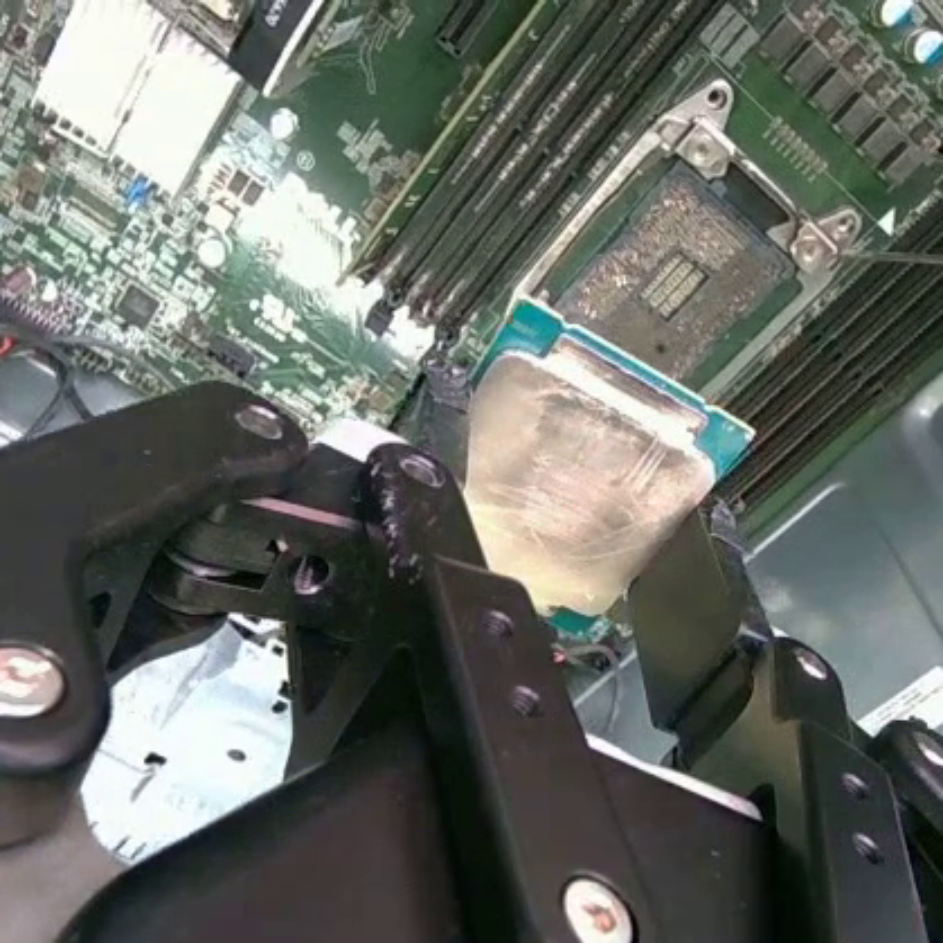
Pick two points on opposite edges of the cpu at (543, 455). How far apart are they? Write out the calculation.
True size ≈ 4.0 cm
Edges: (469, 411), (669, 532)
Apparent size = √((669 - 469)² + (532 - 411)²) = 234 px
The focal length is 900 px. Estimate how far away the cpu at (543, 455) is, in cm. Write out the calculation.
Distance from the camera = focal length × true size / apparent size = 900 × 4.0 / 234 = 15.4 cm
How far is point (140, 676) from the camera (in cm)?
30.9
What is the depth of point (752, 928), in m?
0.078
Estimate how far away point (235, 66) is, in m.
0.191
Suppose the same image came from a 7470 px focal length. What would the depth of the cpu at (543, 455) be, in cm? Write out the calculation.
Distance from the camera = focal length × true size / apparent size = 7470 × 4.0 / 234 = 127.7 cm
